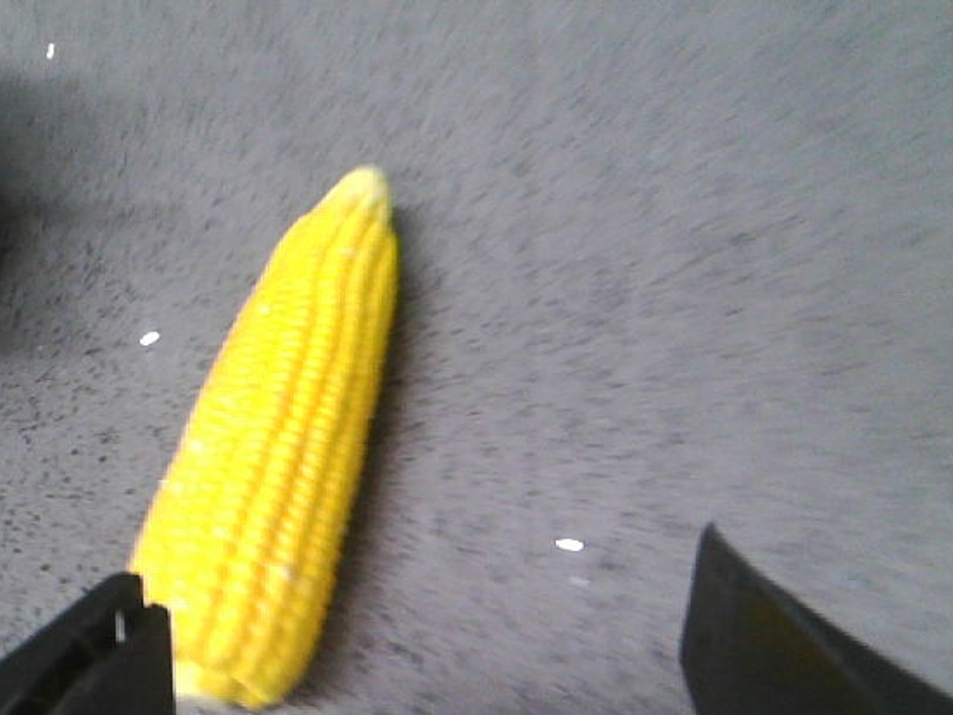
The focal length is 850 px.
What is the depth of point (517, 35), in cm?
38.2
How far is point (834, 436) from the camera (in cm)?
25.7
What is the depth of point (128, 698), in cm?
10.2
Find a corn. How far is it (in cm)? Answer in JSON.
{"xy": [235, 551], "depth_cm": 20.8}
